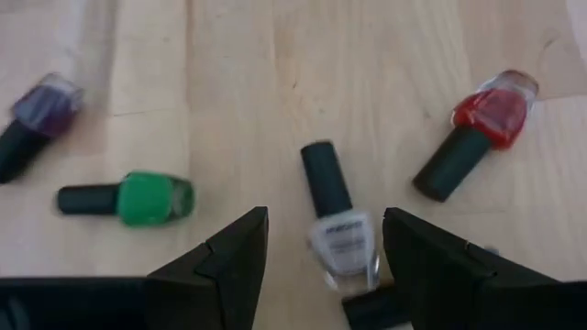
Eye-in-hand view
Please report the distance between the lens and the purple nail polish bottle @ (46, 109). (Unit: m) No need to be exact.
0.15 m.
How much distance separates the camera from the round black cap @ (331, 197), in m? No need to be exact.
0.12 m.
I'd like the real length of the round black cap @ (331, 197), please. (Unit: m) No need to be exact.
0.03 m.
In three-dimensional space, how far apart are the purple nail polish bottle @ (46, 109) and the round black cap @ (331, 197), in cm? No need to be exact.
15 cm.
